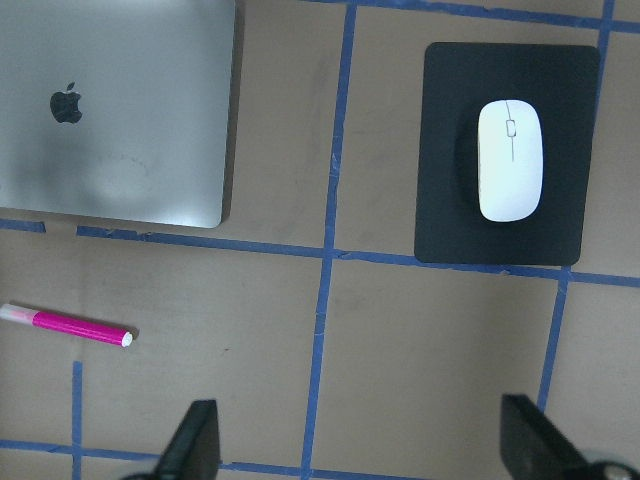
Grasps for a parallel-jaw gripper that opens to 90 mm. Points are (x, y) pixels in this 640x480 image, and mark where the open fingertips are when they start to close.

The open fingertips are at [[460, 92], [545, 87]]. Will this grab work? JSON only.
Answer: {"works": false, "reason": "misses"}

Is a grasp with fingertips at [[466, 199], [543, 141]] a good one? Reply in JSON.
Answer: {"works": true}

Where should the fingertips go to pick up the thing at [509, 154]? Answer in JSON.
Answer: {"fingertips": [[462, 163], [545, 159]]}

